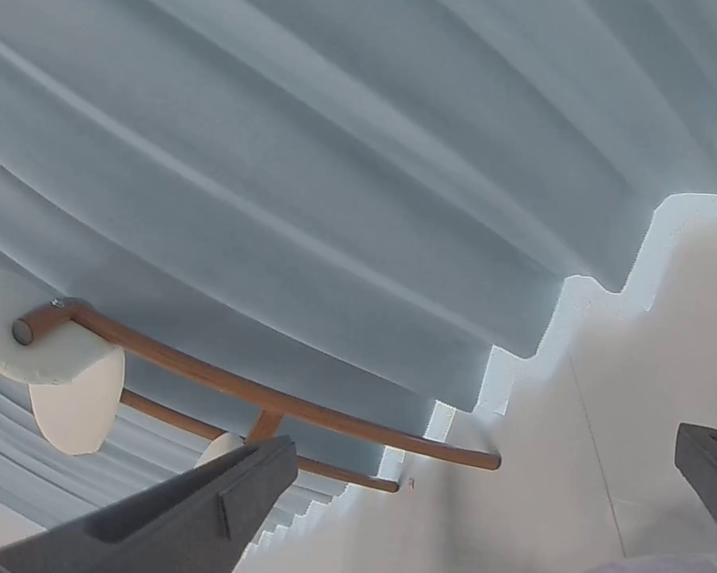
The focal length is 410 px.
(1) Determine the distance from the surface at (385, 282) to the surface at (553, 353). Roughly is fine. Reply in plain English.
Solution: Best guess: 13 inches.
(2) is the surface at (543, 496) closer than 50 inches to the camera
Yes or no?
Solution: Yes.
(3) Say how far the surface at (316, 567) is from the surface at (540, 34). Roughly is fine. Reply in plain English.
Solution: About 52 inches.
